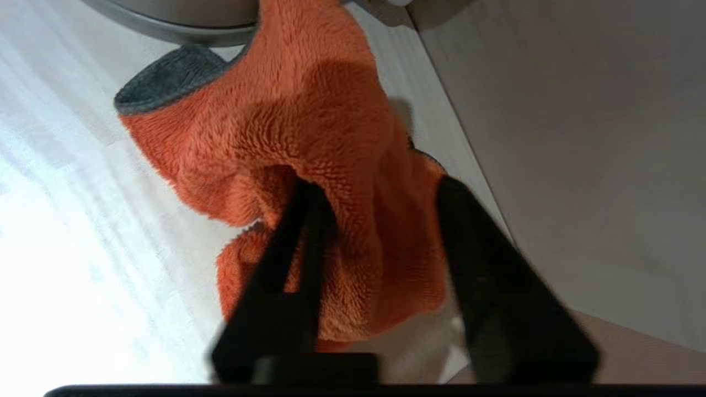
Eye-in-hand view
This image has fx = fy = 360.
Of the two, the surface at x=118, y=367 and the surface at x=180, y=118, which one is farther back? the surface at x=118, y=367
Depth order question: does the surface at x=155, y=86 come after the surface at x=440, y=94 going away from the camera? no
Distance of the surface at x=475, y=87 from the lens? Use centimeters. 17.5 cm
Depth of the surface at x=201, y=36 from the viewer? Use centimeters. 15.4 cm
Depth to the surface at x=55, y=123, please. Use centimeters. 15.1 cm
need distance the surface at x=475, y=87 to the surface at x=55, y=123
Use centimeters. 19.1 cm
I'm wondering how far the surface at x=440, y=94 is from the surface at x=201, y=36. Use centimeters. 12.8 cm
